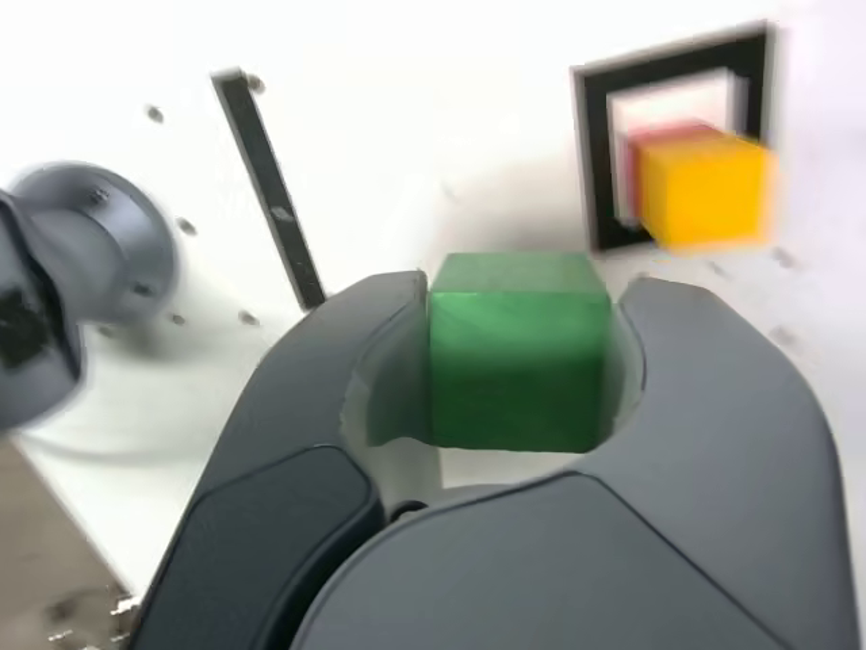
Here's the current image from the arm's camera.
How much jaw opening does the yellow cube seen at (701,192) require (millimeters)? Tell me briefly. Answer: The yellow cube seen at (701,192) is roughly 56 mm across.
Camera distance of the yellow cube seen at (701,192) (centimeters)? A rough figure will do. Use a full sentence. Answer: From the lens, the yellow cube seen at (701,192) is about 23 cm away.
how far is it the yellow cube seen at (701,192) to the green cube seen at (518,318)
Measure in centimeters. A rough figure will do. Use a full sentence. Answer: As the crow flies, the yellow cube seen at (701,192) to the green cube seen at (518,318) is 17 cm.
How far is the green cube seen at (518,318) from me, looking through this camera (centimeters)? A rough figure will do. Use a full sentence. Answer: The estimated depth of the green cube seen at (518,318) from the camera is 10 cm.
